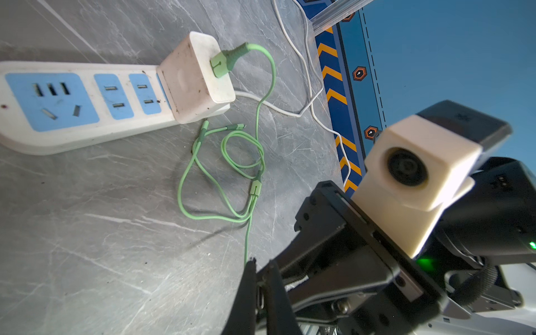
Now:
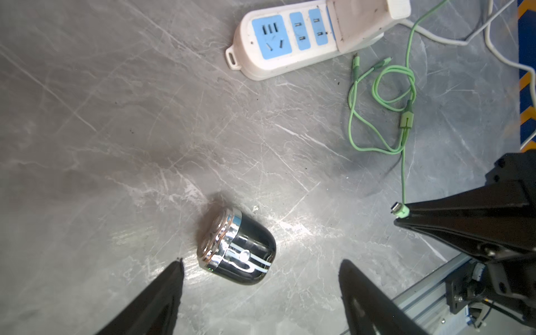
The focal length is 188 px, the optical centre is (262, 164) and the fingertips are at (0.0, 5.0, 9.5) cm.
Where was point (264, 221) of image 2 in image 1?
out of view
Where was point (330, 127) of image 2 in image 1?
[181, 201]
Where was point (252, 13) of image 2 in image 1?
[10, 64]
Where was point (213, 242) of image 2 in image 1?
out of view
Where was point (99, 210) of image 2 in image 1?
out of view
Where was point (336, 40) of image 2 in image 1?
[172, 110]
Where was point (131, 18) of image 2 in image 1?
out of view
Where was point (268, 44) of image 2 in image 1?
[48, 110]
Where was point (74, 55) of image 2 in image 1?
out of view
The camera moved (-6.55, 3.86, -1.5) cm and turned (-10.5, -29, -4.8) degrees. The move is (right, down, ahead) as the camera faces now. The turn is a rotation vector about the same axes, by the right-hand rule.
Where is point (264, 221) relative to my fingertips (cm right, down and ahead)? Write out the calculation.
In image 1: out of view, so can't triangulate
Depth ≈ 21.2 cm
Right of the camera ≈ 0.2 cm
Down from the camera ≈ 6.0 cm
From the fingertips = (right, down, depth) − fingertips = (0.2, 6.0, 21.2) − (0.0, 5.0, 9.5) = (0.2, 1.0, 11.7) cm
Between the fingers? no
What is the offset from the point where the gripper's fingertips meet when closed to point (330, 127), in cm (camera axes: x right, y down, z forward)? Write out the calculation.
In image 1: (181, 201)
Lens distortion: small
Corrected for the turn = (181, 201) rotated by (10.5, 29, 4.8) degrees = (280, 162)
Shift in x = 280 − 330 = -50 px
Pixels from centre = 280 − 262 = 18 px
Depth = (focal length × move right − pixels from centre × move ahead) ÷ shift = (188 × (-6.55) − 18 × (-1.5)) ÷ (-50) = (-1231.4 − (-27)) ÷ (-50) = -1204.4 ÷ (-50) = 24.1 cm
Right of the camera ≈ 8.7 cm
Down from the camera ≈ -4.4 cm
From the fingertips = (right, down, depth) − fingertips = (8.7, -4.4, 24.1) − (0.0, 5.0, 9.5) = (8.7, -9.4, 14.6) cm
Between the fingers? no
